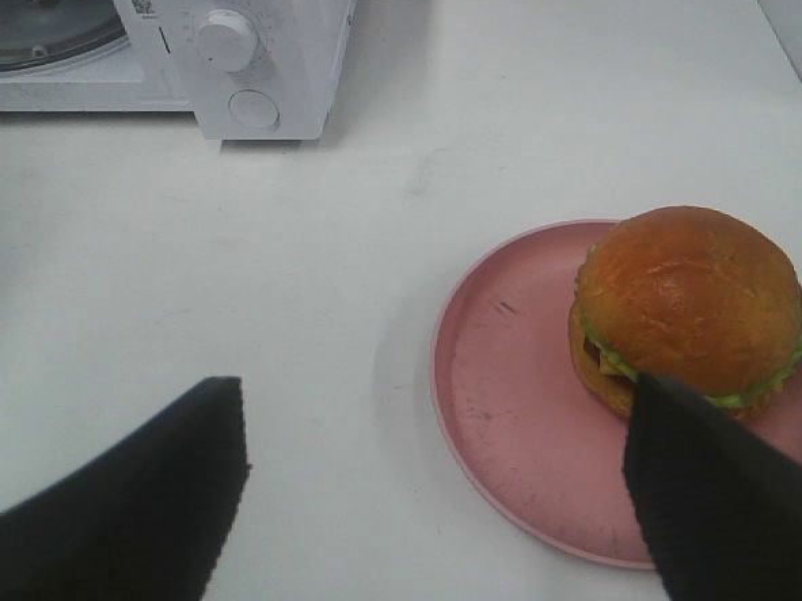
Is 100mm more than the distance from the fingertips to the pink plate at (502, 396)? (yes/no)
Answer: No
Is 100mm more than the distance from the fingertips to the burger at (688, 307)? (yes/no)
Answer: No
